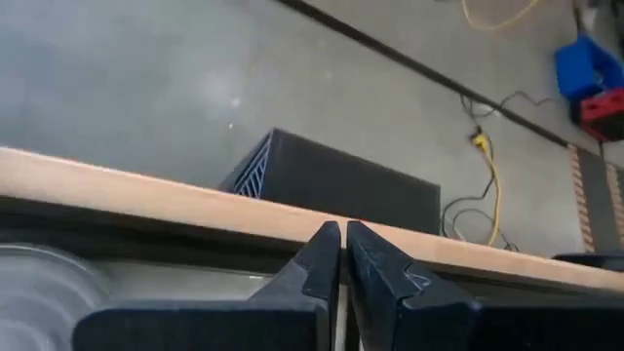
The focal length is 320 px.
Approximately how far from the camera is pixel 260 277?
0.180m

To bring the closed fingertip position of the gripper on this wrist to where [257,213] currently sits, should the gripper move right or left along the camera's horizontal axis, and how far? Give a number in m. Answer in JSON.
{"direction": "left", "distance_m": 0.041}

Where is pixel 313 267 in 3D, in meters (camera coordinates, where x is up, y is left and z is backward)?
(-0.020, 0.000, -0.071)

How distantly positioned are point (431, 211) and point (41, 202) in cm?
77.2

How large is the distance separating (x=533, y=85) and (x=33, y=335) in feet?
8.553

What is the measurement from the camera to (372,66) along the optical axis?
1.425 m

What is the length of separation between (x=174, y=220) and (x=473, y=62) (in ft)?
6.736

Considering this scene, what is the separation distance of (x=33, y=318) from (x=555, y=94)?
2.822 metres

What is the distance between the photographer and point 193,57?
1044 mm

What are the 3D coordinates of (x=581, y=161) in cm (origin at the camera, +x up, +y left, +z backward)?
(12.0, -184.4, -215.9)

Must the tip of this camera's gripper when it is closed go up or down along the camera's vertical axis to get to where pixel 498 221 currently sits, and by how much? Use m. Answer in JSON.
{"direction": "down", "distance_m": 0.199}

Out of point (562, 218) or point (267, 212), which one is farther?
point (562, 218)

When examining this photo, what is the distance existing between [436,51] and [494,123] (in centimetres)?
53.1

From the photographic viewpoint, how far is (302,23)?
1.296 m

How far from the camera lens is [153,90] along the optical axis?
96.1 centimetres

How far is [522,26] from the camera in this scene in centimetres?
219.7

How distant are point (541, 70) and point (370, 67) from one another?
1566 mm

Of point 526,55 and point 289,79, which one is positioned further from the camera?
point 526,55

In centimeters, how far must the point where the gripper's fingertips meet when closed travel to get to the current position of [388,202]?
64.6

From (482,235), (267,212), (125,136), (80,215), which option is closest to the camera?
(80,215)

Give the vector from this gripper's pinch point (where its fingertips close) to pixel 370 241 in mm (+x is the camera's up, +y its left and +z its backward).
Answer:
(2, -5, 22)

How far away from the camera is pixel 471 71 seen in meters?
1.786

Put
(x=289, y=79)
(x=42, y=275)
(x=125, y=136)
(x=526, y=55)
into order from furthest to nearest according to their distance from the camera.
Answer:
(x=526, y=55) > (x=289, y=79) > (x=125, y=136) > (x=42, y=275)

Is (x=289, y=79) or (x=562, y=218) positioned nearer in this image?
(x=289, y=79)

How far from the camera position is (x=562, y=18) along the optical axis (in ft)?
8.366

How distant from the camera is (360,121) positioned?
1311 mm

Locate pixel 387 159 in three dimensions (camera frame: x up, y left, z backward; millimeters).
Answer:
(81, -306, -1329)
